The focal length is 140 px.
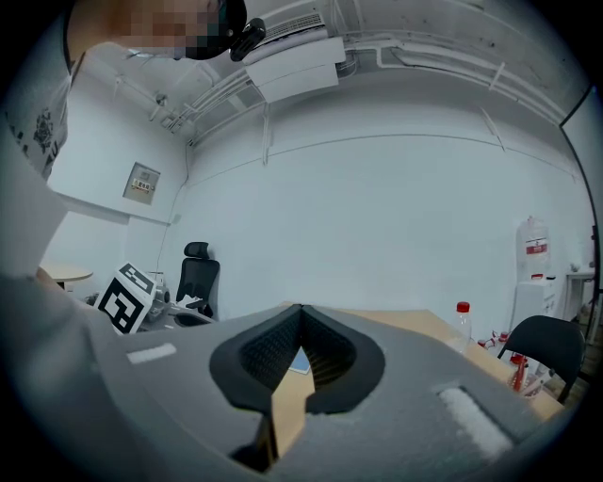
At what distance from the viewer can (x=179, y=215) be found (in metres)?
1.767

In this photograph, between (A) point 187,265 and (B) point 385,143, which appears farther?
(A) point 187,265

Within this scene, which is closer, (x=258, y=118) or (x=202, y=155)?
(x=258, y=118)

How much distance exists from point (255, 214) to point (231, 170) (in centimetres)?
74.4

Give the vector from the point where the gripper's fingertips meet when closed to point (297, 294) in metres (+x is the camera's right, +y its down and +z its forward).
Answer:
(-0.034, 0.371, 0.897)

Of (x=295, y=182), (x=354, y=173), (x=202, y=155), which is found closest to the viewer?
(x=354, y=173)

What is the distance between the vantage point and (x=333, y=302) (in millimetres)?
909

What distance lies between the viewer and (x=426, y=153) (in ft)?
2.650

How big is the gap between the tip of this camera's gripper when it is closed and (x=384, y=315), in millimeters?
860

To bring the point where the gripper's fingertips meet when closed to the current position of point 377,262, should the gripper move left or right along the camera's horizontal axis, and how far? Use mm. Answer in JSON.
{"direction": "right", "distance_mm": 487}

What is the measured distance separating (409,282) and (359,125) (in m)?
1.323

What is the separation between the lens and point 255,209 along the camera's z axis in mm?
1256

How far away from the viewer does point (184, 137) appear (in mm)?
1731

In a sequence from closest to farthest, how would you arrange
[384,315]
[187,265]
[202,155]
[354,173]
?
[384,315]
[354,173]
[187,265]
[202,155]

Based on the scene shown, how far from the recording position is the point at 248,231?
4.096 ft

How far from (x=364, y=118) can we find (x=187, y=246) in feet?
7.075

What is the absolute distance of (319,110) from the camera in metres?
1.213

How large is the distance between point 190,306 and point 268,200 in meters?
1.067

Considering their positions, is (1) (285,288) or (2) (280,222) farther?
(2) (280,222)

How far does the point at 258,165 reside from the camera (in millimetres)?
1343

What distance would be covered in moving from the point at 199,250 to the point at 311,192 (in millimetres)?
1262

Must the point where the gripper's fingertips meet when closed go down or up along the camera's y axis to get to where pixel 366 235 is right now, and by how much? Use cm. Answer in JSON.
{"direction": "up", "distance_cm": 5.7}

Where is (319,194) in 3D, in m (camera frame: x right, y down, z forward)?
(0.130, -0.322, 1.063)

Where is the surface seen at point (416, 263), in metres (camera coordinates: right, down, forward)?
(0.726, 0.170, 0.761)

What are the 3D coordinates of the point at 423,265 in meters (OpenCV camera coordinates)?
(0.769, 0.183, 0.744)

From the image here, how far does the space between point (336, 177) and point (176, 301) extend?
1.922 metres

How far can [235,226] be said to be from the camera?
4.324ft
